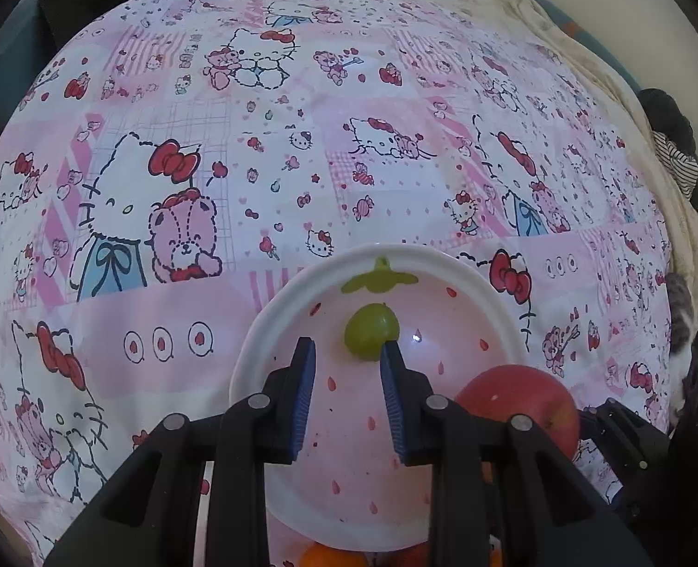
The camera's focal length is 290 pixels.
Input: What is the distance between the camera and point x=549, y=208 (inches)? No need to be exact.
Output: 9in from the camera.
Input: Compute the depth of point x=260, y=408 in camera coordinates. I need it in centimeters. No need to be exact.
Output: Its depth is about 7cm.
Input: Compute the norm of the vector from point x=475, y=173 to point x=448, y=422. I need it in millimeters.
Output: Looks like 211mm.
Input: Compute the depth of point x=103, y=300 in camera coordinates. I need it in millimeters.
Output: 117mm, roughly.
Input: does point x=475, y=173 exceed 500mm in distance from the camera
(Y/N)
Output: N
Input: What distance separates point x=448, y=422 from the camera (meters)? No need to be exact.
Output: Its depth is about 0.07m.
